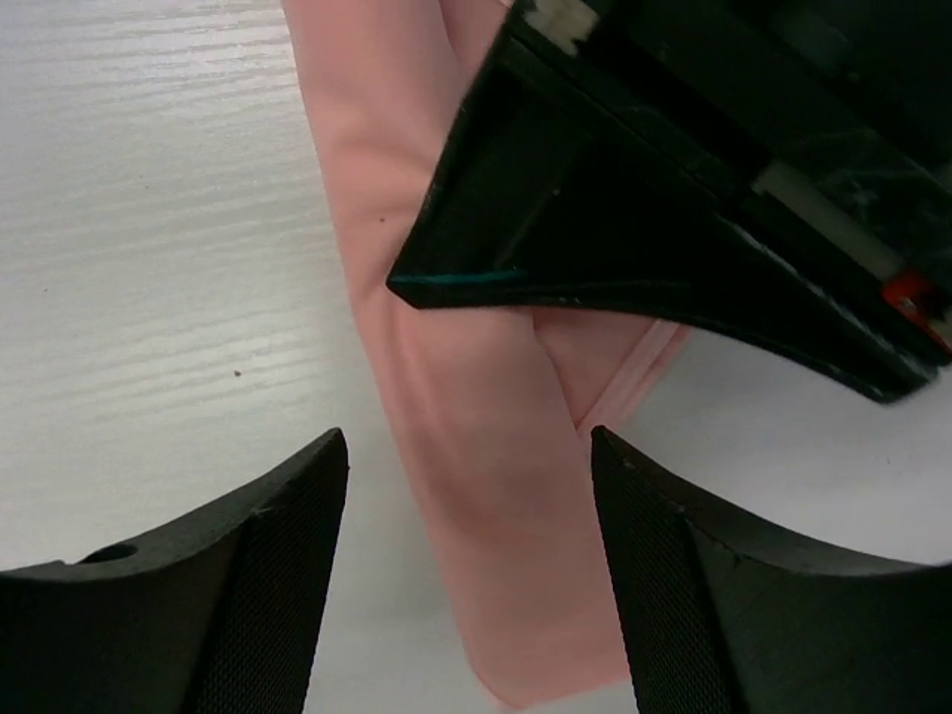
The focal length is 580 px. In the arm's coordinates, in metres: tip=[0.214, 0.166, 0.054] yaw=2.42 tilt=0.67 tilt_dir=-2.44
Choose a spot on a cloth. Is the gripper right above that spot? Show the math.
Cloth: pixel (497, 393)
Spot straight below the gripper: (455, 408)
Gap right in the image ≈ 0.012 m
Gap up in the image ≈ 0.004 m
Image right, in the arm's axes = (cos(yaw), sin(yaw)) = (cos(2.42), sin(2.42)) = (-0.751, 0.661)
Image up, in the arm's axes = (-sin(yaw), cos(yaw)) = (-0.661, -0.751)
Move = gap right × image right + gap up × image up = 0.012 × (-0.751, 0.661) + 0.004 × (-0.661, -0.751) = (-0.012, 0.005) m
New position = tip + move = (0.214, 0.166) + (-0.012, 0.005) = (0.202, 0.171) m
Length of the move = √((-0.012)² + 0.005²) = 0.013 m
Lined up (within 0.02 m)? 0.013 < 0.02, so yes
